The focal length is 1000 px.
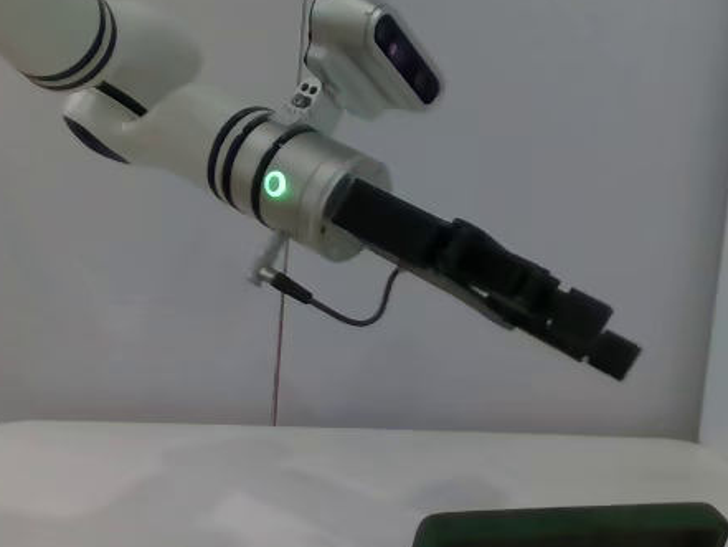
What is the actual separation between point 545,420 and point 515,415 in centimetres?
2.9

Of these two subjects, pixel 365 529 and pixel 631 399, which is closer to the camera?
pixel 365 529

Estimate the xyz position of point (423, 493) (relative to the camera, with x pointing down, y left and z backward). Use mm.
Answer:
(159, -43, -725)

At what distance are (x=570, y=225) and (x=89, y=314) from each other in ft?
1.325

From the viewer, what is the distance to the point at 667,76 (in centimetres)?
84.6

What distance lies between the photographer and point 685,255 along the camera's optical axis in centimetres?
89.0

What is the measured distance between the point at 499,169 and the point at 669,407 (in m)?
0.280

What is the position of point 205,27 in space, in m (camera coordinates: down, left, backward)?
(-0.182, 0.117, -0.738)

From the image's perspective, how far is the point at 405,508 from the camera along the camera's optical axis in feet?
2.278

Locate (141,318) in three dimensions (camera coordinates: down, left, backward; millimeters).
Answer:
(36, 178, -792)

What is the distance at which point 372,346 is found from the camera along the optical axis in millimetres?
839

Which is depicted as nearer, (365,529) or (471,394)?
(365,529)

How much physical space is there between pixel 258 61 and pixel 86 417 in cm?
31.3

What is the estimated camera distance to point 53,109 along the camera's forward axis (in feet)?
2.430

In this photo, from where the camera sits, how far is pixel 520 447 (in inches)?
33.49

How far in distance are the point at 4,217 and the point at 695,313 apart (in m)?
0.593

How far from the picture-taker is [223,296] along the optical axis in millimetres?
803

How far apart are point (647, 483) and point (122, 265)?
445 mm

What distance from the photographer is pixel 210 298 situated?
0.801m

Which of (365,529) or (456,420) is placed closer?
(365,529)

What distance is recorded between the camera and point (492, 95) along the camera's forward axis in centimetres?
81.0
